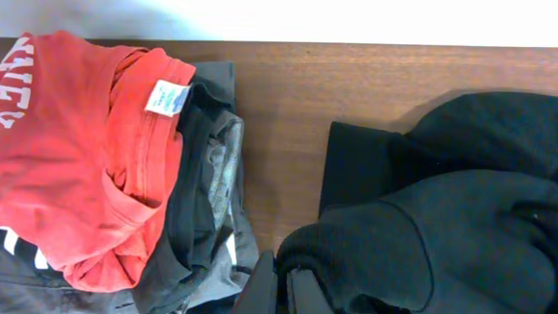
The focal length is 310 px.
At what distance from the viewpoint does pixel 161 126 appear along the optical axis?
0.281 meters

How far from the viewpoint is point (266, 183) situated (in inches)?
14.45

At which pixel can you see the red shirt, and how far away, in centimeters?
[64,156], 28.2 centimeters

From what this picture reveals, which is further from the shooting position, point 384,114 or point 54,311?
point 384,114

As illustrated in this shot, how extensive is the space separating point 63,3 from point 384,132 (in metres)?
0.419

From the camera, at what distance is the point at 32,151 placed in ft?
0.915

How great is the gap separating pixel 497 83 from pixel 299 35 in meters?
0.248

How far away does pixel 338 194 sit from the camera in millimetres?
351

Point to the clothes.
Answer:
(458, 222)

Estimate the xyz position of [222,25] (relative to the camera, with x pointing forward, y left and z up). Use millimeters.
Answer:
(396, 72, 167)

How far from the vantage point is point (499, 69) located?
0.370 m

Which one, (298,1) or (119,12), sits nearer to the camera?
(298,1)

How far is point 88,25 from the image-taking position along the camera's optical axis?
420 mm

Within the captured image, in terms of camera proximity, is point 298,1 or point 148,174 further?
point 298,1

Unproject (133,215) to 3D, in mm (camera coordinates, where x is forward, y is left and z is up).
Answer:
(259, 120, -48)

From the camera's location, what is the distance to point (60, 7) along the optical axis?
38.9 cm

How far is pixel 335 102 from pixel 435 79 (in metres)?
0.126

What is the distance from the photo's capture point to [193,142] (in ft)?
1.018

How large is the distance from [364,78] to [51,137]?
1.115 ft
